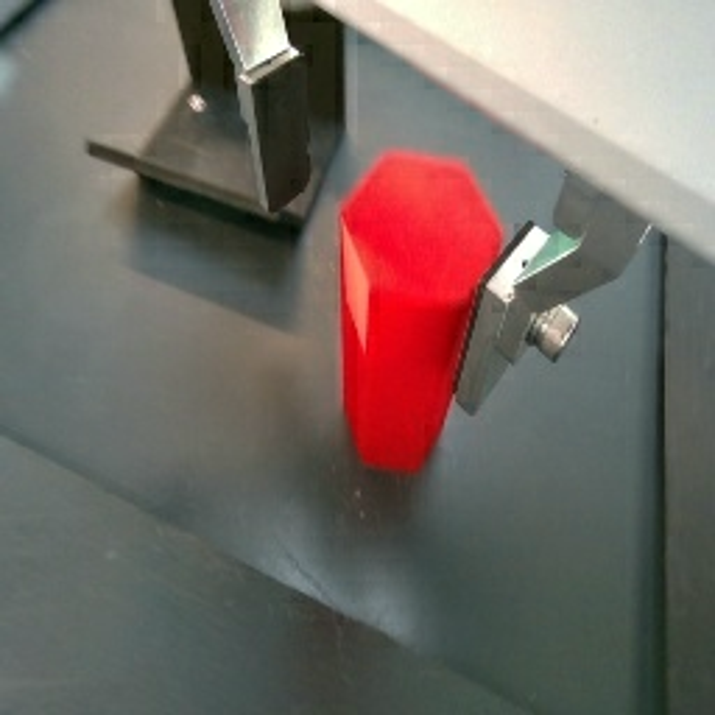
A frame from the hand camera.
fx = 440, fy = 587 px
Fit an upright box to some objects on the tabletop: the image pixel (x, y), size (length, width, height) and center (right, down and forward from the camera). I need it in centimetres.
1. red hexagonal block: [420, 233]; [4.6, 4.5, 10.2]; [1.8, -0.4, 17.6] cm

